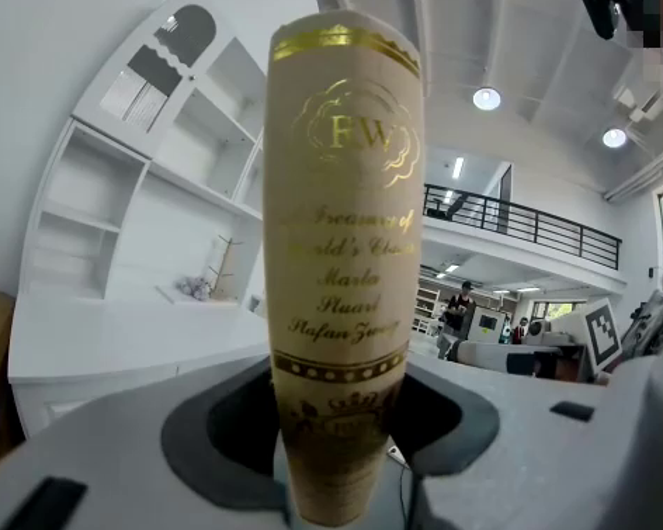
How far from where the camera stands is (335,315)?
0.196 feet

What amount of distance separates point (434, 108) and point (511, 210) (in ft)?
9.286

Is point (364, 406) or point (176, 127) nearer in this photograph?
point (364, 406)

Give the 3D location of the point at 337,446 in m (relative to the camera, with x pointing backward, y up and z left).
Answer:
(-0.071, -0.073, -0.003)

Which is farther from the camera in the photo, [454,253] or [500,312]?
[454,253]

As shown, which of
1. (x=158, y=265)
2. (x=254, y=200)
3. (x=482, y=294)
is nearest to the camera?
(x=158, y=265)

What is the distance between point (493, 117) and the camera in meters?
3.257

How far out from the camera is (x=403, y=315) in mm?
68

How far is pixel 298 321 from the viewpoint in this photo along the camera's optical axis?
0.206 ft

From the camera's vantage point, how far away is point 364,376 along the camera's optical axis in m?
0.064

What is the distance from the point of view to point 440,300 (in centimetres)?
575.3

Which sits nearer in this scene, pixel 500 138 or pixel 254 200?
pixel 254 200

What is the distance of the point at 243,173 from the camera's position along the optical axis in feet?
2.928

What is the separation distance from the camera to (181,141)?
2.485ft

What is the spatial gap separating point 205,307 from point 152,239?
40.2 cm

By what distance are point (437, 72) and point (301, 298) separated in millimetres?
5182

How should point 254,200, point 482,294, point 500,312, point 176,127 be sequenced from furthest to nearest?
point 482,294 > point 500,312 > point 254,200 > point 176,127

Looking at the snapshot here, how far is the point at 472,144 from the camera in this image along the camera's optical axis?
13.516 feet

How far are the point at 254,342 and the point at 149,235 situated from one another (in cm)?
67.1

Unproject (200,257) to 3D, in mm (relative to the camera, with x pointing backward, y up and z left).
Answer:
(-1051, 33, 721)

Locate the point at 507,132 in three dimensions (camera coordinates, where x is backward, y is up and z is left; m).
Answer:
(-3.375, 2.848, -3.909)

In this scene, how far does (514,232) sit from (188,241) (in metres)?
5.288

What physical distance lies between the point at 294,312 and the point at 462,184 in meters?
6.415
